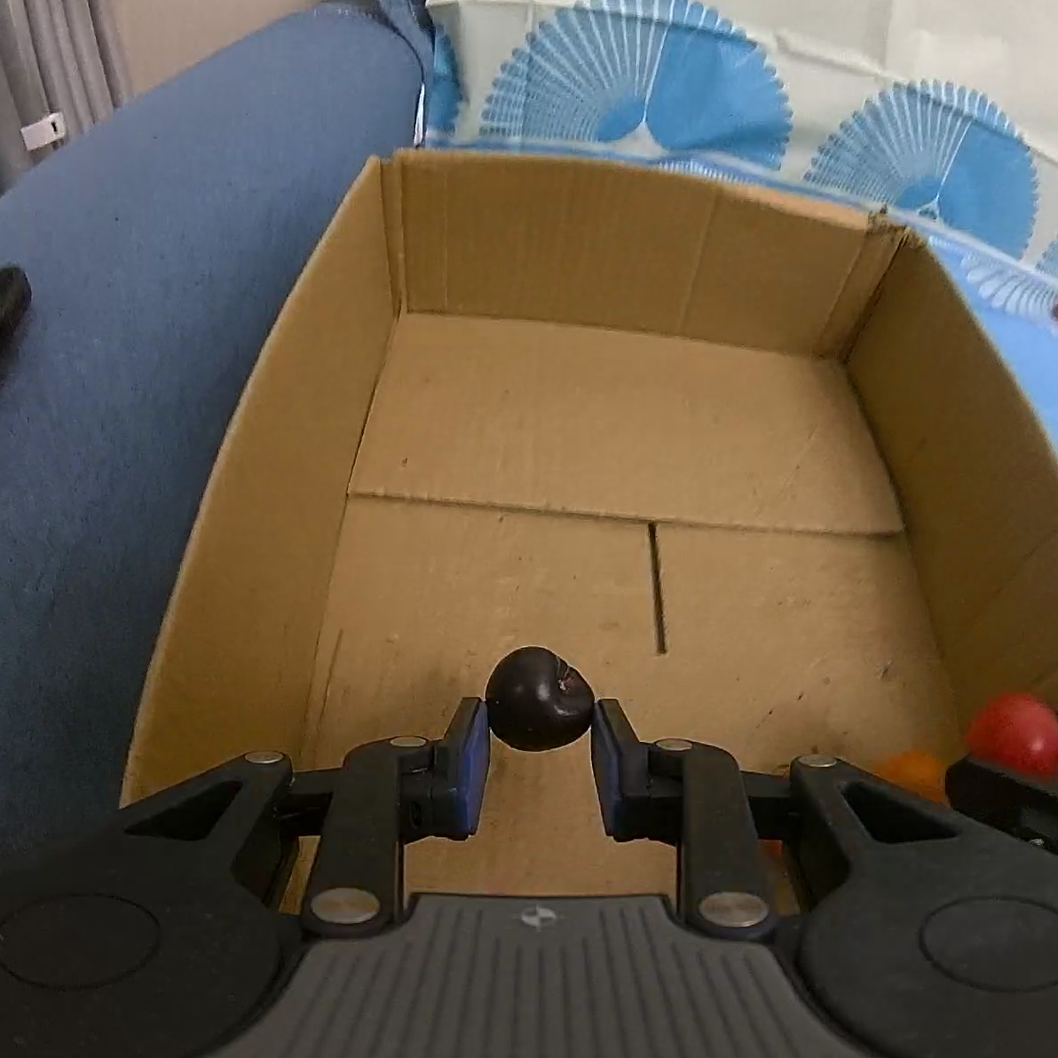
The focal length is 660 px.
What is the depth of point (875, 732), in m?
0.241
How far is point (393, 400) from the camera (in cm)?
31.4
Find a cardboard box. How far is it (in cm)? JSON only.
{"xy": [634, 457], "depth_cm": 31.0}
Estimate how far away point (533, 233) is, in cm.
31.0
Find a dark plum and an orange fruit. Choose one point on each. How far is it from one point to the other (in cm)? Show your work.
Dark plum: pixel (537, 709), depth ≈ 14.9 cm
Orange fruit: pixel (912, 769), depth ≈ 20.2 cm
Difference across the image ≈ 14.1 cm
Depth difference = 20.2 - 14.9 = 5.3 cm
Total distance = sqrt(difference across the image^2 + depth difference^2) = sqrt(14.1^2 + 5.3^2) = 15.1 cm
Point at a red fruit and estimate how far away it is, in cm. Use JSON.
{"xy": [1015, 731], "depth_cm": 14.2}
